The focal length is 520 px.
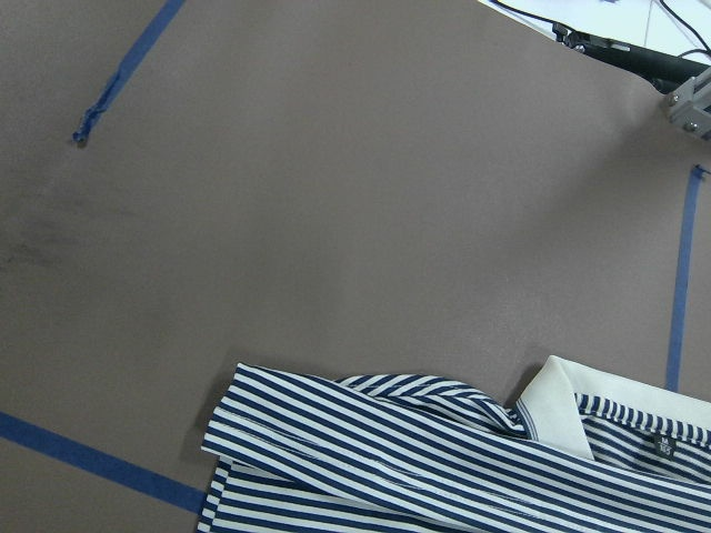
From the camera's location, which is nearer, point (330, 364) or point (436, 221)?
point (330, 364)

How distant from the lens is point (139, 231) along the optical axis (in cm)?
28.5

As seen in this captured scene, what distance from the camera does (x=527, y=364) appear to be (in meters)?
0.316

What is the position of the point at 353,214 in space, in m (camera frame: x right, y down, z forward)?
(-0.001, -0.034, 0.320)

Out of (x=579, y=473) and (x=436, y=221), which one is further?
(x=436, y=221)

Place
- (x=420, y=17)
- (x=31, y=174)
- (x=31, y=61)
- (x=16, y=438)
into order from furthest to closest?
(x=420, y=17)
(x=31, y=61)
(x=31, y=174)
(x=16, y=438)

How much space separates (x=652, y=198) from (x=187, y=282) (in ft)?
1.097

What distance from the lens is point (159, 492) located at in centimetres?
24.6

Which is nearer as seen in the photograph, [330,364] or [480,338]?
[330,364]

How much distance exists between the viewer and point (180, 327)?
0.897ft

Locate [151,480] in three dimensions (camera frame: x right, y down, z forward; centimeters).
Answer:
(-9.8, 10.1, 24.7)

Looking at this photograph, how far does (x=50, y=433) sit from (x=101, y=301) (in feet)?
0.220

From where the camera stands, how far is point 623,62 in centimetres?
49.9

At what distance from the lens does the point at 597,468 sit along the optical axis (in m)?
0.294

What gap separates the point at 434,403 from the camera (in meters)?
0.291

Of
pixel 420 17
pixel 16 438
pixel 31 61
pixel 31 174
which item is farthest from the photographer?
pixel 420 17

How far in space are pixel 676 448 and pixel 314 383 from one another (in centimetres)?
22.8

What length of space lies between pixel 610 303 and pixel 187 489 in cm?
28.0

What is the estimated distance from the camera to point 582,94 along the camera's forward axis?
403 mm

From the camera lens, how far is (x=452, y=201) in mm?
341

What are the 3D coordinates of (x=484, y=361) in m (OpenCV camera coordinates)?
(0.077, 0.055, 0.309)

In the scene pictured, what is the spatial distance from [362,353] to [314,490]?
0.248 ft

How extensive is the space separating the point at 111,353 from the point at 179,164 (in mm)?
115
